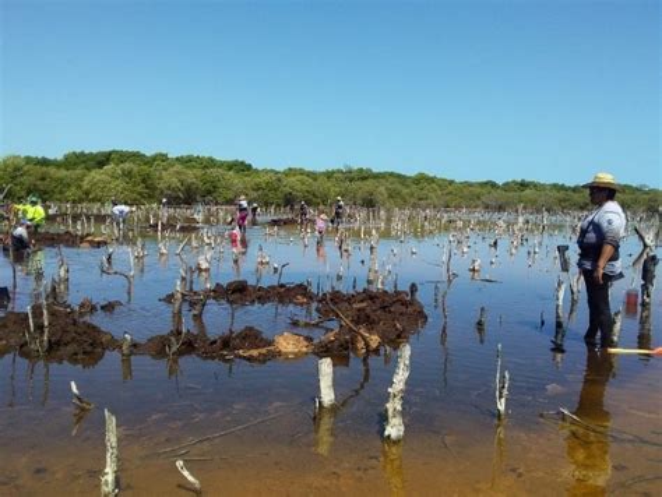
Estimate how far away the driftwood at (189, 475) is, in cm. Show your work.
Edges: (175, 460), (200, 492)
Actual size ≈ 28.6 cm
Size in pixels = √((200 - 175)² + (492 - 460)²) = 41 px
Focal length ≈ 630 px
Depth = focal length × actual size / size in pixels = 630 × 28.6 / 41 = 439.5 cm
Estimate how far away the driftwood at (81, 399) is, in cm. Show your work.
Edges: (69, 381), (91, 409)
Actual size ≈ 34.8 cm
Size in pixels = √((91 - 69)² + (409 - 381)²) = 36 px
Depth = focal length × actual size / size in pixels = 630 × 34.8 / 36 = 609.0 cm
